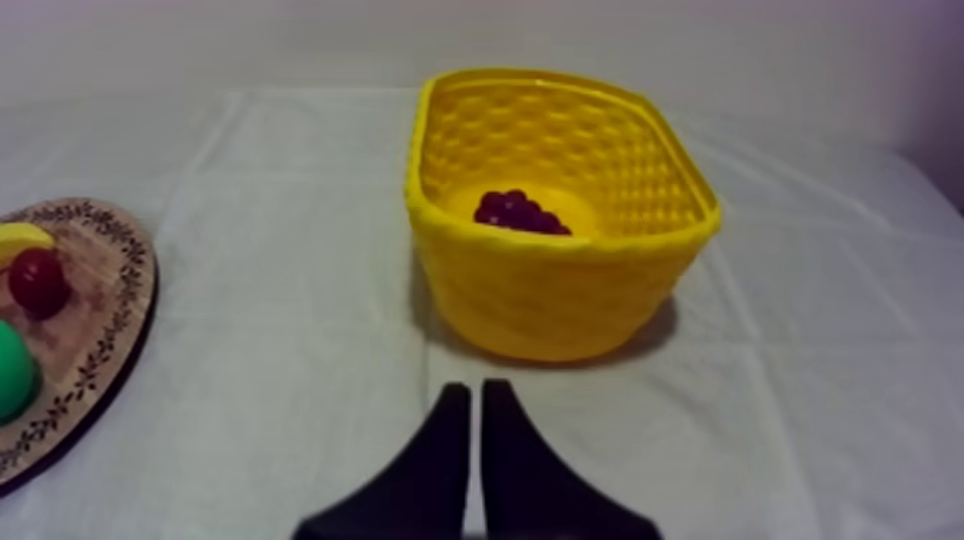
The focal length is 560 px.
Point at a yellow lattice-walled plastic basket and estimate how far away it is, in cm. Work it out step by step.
Position in the image: (545, 295)
Opposite edges: (406, 199), (711, 237)
Size in the image = √((711 − 406)² + (237 − 199)²) = 307 px
True size ≈ 16.4 cm
Distance = focal length × true size / size in the image = 560 × 16.4 / 307 = 29.9 cm
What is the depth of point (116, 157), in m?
0.482
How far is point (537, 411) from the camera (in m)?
0.316
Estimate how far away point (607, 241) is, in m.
0.269
